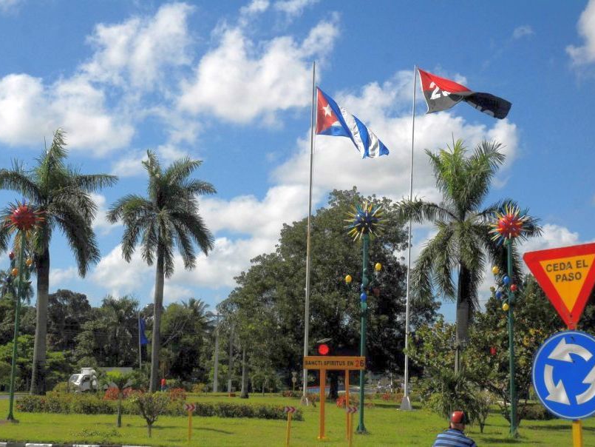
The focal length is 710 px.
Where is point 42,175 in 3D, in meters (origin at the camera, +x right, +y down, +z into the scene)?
(-11.70, -2.22, 32.79)

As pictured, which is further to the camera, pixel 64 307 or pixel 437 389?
pixel 64 307

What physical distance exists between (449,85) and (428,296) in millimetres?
8569

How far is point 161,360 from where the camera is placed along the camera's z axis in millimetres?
63638

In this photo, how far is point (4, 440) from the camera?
59.4 feet

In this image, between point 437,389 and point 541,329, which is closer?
point 437,389

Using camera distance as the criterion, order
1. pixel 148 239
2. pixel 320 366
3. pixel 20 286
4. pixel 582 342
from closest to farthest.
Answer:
pixel 582 342 < pixel 320 366 < pixel 20 286 < pixel 148 239

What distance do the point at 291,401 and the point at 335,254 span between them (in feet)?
30.8

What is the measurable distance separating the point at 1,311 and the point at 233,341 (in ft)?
66.7

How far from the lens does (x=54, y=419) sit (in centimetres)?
2404

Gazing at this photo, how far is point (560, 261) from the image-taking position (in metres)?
4.80

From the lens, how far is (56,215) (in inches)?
1278

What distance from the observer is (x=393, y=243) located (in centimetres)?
4506

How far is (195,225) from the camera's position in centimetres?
3726

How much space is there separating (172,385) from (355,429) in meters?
28.6

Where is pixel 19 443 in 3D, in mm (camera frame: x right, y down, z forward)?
(-6802, 5382, 17491)

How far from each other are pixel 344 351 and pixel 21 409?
21052 mm

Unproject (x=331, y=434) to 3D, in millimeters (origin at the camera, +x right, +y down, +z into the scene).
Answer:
(1009, 6259, 21186)

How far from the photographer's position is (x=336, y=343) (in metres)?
42.8

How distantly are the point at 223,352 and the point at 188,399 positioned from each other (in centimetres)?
3091

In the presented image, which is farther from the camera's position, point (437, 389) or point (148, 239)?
point (148, 239)

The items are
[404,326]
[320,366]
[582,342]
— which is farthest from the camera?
[404,326]

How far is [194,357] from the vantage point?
68760mm
